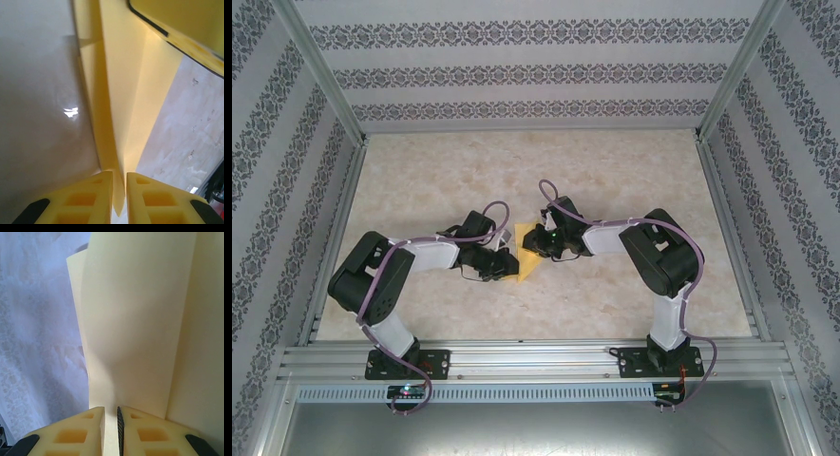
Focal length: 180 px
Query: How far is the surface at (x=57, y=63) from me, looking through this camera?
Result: I'd estimate 6.5 cm.
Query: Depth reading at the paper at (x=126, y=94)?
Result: It's roughly 8.3 cm from the lens.
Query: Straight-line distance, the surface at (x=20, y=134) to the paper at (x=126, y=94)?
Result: Around 4.6 cm.
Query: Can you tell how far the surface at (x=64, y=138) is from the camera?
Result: The camera is 7.8 cm from the surface at (x=64, y=138).
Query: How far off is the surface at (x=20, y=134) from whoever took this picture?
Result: Roughly 6.5 cm from the viewpoint.
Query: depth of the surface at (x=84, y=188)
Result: About 7.2 cm from the camera.
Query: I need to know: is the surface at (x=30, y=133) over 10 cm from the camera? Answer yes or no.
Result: no
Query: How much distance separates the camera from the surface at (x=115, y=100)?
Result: Roughly 8.2 cm from the viewpoint.
